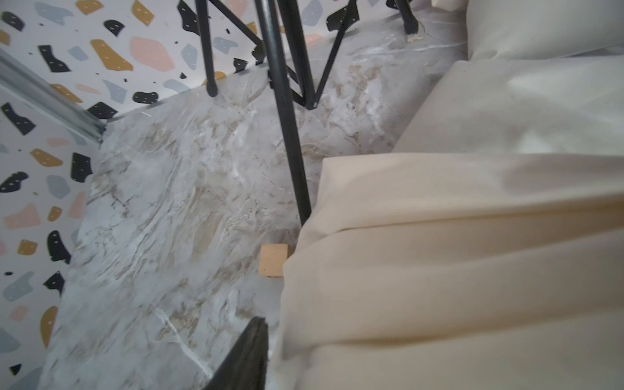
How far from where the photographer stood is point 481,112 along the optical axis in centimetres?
16.4

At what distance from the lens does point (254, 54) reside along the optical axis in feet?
1.273

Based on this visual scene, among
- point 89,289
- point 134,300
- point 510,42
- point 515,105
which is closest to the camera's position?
point 515,105

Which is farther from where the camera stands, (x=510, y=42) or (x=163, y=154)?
(x=163, y=154)

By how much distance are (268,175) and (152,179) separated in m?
0.197

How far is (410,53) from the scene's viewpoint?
0.315 meters

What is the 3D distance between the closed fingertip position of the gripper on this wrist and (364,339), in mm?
28

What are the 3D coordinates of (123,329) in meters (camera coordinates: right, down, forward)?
(-0.222, 0.142, 0.261)

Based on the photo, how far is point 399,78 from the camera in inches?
11.93

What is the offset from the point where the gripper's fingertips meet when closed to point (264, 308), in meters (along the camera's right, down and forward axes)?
(-0.047, 0.054, 0.136)

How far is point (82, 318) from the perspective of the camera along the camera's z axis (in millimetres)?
279

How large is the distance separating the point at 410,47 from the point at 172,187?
401mm

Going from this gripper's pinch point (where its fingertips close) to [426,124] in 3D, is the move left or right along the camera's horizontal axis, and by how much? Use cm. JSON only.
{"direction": "right", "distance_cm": 10.6}

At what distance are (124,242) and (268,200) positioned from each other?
21.9 centimetres

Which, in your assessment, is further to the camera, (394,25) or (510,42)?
(394,25)

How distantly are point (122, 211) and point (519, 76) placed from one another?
479 millimetres

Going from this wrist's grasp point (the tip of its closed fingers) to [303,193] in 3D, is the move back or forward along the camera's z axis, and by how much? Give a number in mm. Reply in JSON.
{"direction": "forward", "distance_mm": 89}

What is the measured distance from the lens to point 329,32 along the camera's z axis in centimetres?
38.3

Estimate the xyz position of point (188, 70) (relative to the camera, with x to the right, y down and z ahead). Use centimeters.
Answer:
(-21.1, -21.8, 38.3)

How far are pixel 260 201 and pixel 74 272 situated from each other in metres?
0.290

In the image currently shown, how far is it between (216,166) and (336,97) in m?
0.197

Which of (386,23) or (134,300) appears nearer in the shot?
(134,300)

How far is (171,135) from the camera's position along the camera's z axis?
0.371 m

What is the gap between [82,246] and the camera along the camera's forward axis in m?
0.326

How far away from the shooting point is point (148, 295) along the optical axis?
10.60 inches

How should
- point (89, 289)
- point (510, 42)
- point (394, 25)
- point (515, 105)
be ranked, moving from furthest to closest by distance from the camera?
point (394, 25)
point (89, 289)
point (510, 42)
point (515, 105)

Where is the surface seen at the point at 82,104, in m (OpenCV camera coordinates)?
(-0.403, -0.166, 0.391)
